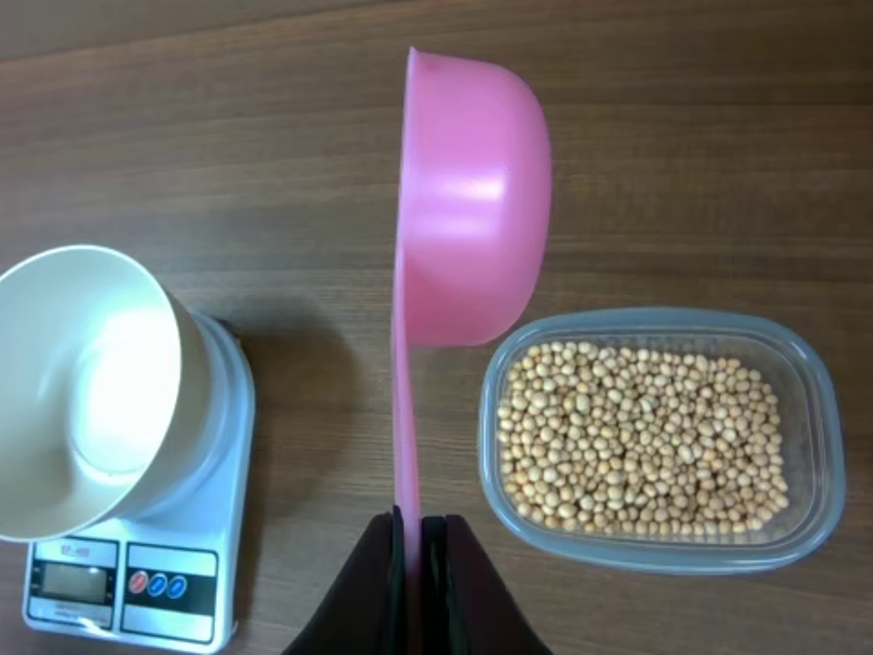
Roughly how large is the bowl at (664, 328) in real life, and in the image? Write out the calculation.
True size ≈ 16.0 cm
Edge pixels: (479, 441), (841, 441)
Apparent size = 841 − 479 = 362 px
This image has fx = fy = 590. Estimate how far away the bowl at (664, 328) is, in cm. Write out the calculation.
Distance = focal length × true size / apparent size = 590 × 16.0 / 362 = 26.1 cm
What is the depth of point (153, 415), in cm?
37.9
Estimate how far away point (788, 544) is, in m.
0.256
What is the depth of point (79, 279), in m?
0.364
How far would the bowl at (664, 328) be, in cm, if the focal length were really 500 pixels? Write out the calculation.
Distance = focal length × true size / apparent size = 500 × 16.0 / 362 = 22.1 cm
